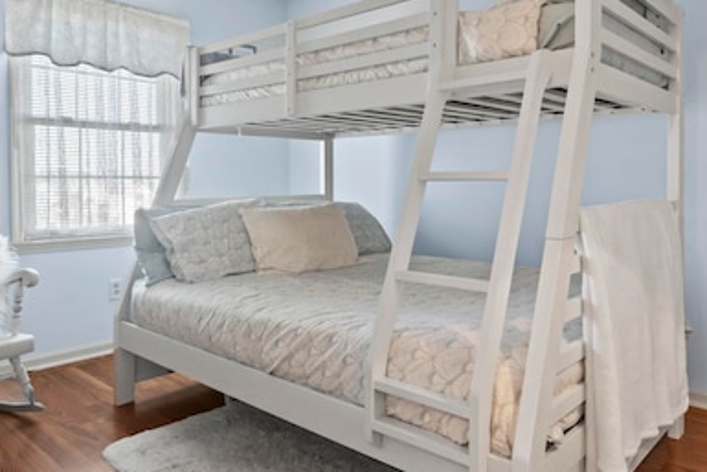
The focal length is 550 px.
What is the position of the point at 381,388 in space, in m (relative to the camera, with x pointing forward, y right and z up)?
(1.56, 0.07, -0.42)

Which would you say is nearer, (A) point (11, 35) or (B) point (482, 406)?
(B) point (482, 406)

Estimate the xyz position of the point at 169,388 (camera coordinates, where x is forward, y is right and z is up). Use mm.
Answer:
(2978, -988, -808)

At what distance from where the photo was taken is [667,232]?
2100 mm

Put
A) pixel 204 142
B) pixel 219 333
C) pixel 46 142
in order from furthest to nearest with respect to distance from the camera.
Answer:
pixel 204 142 → pixel 46 142 → pixel 219 333

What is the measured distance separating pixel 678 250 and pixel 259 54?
1930mm

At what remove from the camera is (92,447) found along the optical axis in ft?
7.55

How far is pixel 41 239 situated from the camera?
10.3ft

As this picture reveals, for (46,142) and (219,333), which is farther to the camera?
(46,142)

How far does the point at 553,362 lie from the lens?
54.4 inches

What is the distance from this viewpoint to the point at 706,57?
2.50 metres

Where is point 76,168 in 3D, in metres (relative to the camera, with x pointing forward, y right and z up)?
(3.25, -1.68, 0.42)

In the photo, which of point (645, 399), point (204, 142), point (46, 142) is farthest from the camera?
point (204, 142)

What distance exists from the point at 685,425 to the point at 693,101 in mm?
1467

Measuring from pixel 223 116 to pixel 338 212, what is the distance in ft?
2.90

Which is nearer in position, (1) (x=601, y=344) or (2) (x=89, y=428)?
(1) (x=601, y=344)

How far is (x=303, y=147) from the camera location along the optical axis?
14.4 feet

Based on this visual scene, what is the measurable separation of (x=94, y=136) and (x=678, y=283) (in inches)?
126

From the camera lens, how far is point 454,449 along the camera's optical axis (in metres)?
1.44

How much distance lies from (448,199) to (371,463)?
1.86 m

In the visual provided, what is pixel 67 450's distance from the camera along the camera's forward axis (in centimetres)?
226

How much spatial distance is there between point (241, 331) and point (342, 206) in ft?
4.77

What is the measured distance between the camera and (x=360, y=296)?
2.24m
